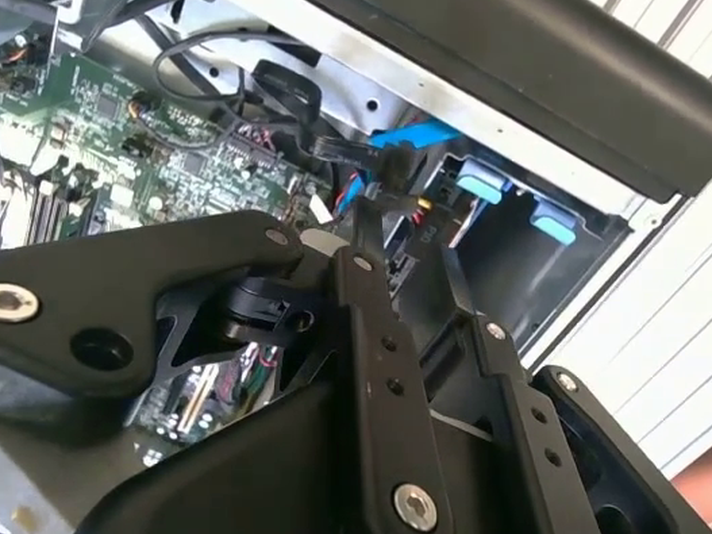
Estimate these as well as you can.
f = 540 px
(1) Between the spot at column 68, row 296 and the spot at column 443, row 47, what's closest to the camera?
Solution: spot at column 68, row 296
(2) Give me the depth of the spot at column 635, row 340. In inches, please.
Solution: 15.4
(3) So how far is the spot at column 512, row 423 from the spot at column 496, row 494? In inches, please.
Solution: 0.5
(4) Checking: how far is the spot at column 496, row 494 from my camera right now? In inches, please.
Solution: 3.3
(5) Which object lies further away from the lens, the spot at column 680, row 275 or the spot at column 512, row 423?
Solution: spot at column 680, row 275
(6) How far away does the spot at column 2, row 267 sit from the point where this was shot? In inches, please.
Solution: 2.9
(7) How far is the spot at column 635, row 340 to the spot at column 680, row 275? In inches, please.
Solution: 2.4
